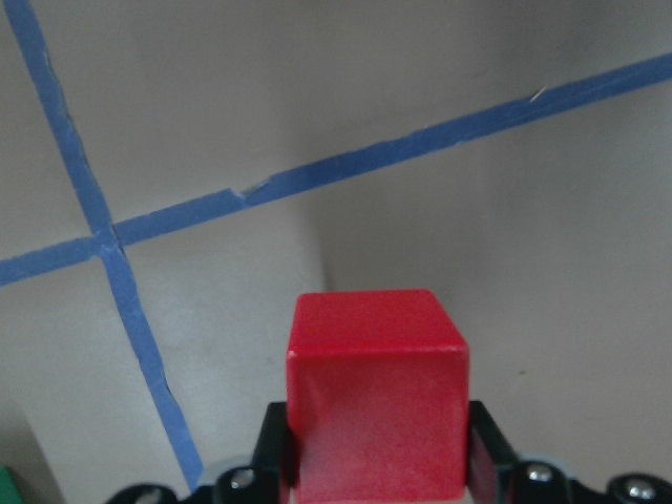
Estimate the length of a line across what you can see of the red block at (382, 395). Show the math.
Physical size ~ 4.9 cm
Endpoints: (288, 398), (467, 394)
Size in the image = sqrt((467 - 288)**2 + (398 - 394)**2) = 179 px
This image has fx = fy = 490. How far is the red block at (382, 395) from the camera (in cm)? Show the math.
Distance = focal length * physical size / size in the image = 490 * 4.9 / 179 = 13.4 cm
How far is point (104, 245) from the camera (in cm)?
19.8
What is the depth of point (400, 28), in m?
0.18
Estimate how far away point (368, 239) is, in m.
0.20
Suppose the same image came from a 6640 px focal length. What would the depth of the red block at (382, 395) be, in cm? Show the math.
Distance = focal length * physical size / size in the image = 6640 * 4.9 / 179 = 181.8 cm
